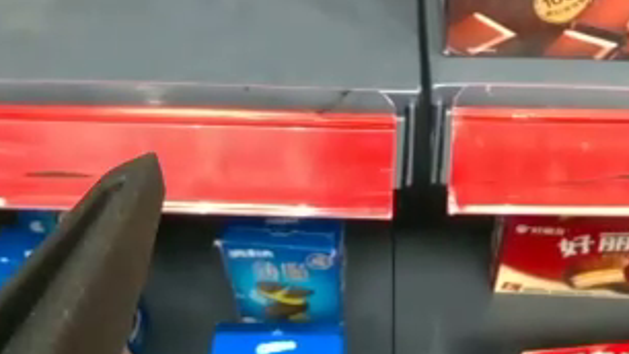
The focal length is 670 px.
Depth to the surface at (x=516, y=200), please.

Around 250mm.

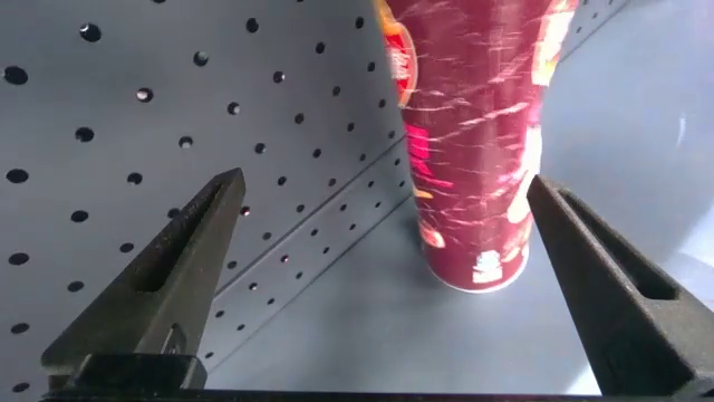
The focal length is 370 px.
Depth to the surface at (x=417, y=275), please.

Around 243mm.

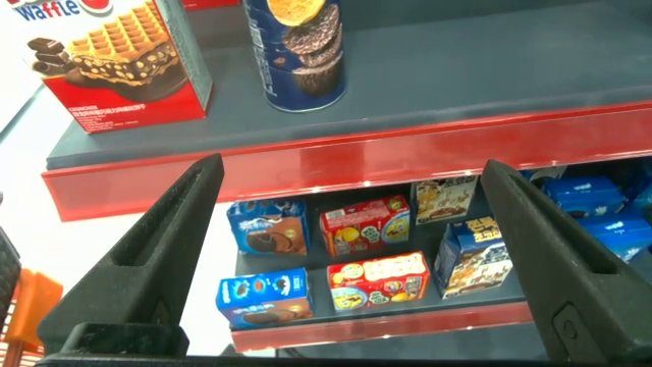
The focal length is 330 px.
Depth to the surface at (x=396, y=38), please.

Around 276mm.

